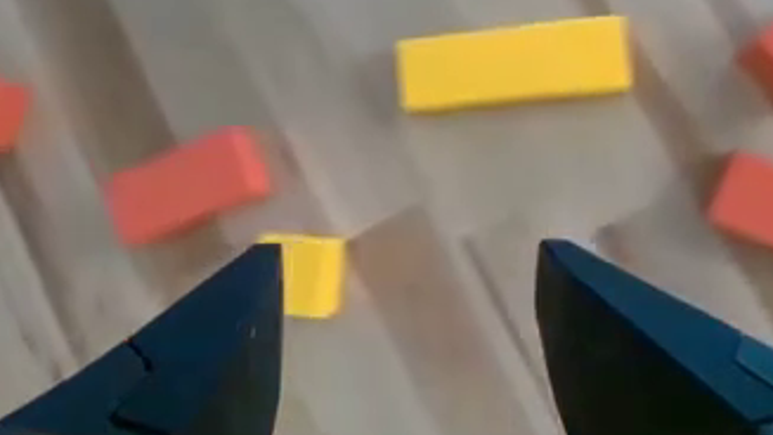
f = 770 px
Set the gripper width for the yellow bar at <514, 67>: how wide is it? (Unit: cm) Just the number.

3.1

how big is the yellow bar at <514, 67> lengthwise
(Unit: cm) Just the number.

9.3

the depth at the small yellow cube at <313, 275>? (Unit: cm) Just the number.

29.8

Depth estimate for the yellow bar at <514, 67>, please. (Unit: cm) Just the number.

30.7

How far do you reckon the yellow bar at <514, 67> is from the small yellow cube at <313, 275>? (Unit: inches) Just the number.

4.5

